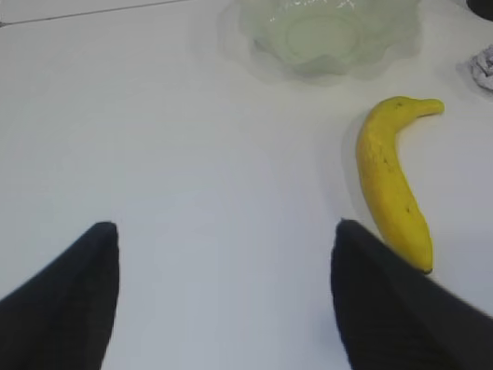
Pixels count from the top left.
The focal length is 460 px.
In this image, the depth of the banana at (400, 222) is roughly 38 centimetres.
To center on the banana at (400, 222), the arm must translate right.
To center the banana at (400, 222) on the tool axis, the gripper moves 15 centimetres right and 13 centimetres down.
